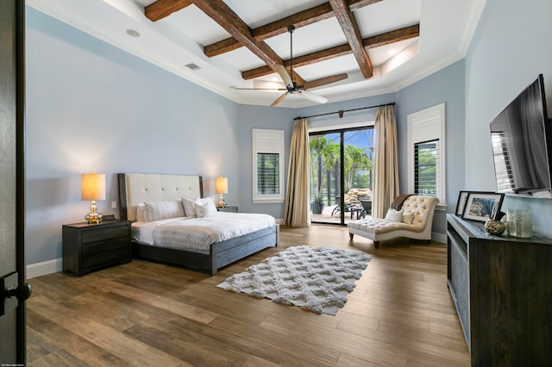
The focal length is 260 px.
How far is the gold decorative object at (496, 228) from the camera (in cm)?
165.1
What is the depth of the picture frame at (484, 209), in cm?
227.5
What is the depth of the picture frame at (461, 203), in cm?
275.8
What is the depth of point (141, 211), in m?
4.016
